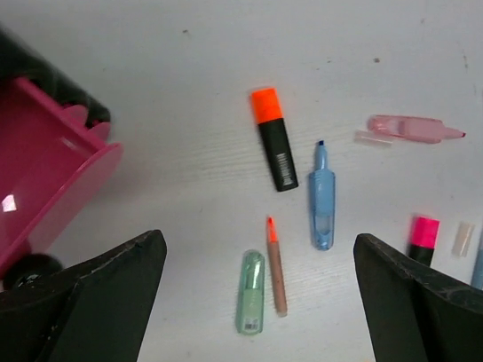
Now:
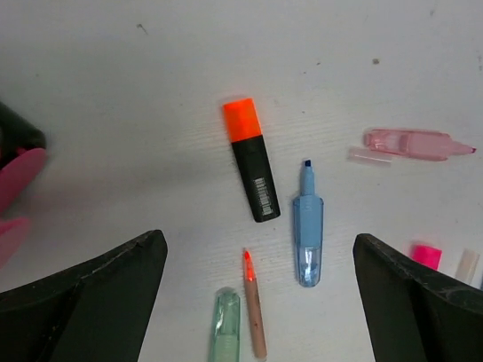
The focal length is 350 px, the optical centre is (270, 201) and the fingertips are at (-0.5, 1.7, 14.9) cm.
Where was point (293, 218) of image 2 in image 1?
[309, 189]
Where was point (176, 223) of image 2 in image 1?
[210, 192]
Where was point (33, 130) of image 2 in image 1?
[102, 108]
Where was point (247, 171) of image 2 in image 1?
[271, 148]
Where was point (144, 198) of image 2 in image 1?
[185, 170]
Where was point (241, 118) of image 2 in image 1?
[265, 104]
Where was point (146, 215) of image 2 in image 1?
[187, 185]
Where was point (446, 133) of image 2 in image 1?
[439, 120]
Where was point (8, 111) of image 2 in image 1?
[84, 92]
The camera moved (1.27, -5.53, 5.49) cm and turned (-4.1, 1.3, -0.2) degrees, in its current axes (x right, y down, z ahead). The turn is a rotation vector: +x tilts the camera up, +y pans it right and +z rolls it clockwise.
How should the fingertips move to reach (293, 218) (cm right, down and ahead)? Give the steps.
Match in image 1: (309, 189)
Lens distortion: small
Corrected for the turn = (309, 189) rotated by (4.1, -1.3, 0.2) degrees = (301, 164)
Shift in y = 164 - 218 = -54 px
Pixels from centre = 164 - 201 = -37 px
Depth = (focal length · move down - pixels from centre · move ahead) / shift = (350 · (-5.53) - (-37) · 5.49) / (-54) = (-1935.5 - (-203.13)) / (-54) = -1732.37 / (-54) = 32.1 cm
Right of the camera = (x - centre x) · depth / focal length = (293 - 270) · 32.1 / 350 = 2.1 cm
Down from the camera = (y - centre y) · depth / focal length = (218 - 201) · 32.1 / 350 = 1.6 cm
From the fingertips = (right, down, depth) - fingertips = (2.1, 1.6, 32.1) - (-0.5, 1.7, 14.9) = (2.6, -0.1, 17.2) cm
Between the fingers? no
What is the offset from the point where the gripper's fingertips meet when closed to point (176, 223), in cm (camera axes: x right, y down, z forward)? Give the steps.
Match in image 1: (210, 192)
Lens distortion: small
Corrected for the turn = (210, 192) rotated by (4.1, -1.3, 0.2) degrees = (202, 167)
Shift in y = 167 - 223 = -56 px
Pixels from centre = 167 - 201 = -34 px
Depth = (focal length · move down - pixels from centre · move ahead) / shift = (350 · (-5.53) - (-34) · 5.49) / (-56) = (-1935.5 - (-186.66)) / (-56) = -1748.84 / (-56) = 31.2 cm
Right of the camera = (x - centre x) · depth / focal length = (176 - 270) · 31.2 / 350 = -8.4 cm
Down from the camera = (y - centre y) · depth / focal length = (223 - 201) · 31.2 / 350 = 2.0 cm
From the fingertips = (right, down, depth) - fingertips = (-8.4, 2.0, 31.2) - (-0.5, 1.7, 14.9) = (-7.9, 0.3, 16.3) cm
Between the fingers? no
